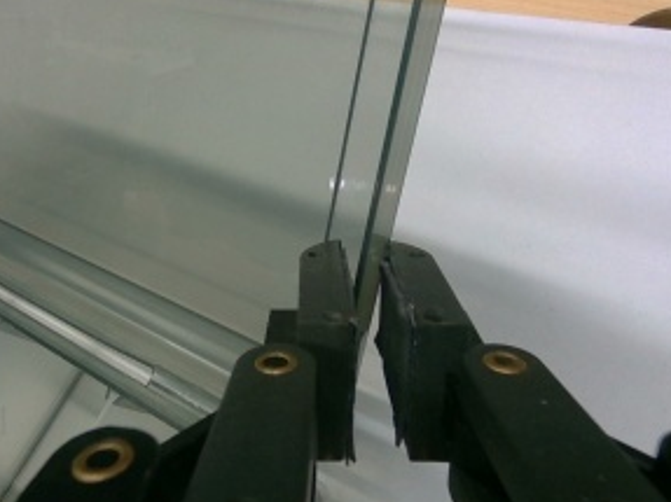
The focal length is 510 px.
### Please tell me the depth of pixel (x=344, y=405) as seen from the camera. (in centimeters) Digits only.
7.7

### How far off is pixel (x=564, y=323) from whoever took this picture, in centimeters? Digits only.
14.3

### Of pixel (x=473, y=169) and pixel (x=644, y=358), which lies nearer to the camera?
pixel (x=644, y=358)

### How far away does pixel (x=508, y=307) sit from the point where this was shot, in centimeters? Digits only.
14.9

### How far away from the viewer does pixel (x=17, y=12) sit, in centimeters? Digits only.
14.1

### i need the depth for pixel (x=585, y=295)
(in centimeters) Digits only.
14.5

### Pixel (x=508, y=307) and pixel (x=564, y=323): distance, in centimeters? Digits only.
1.5

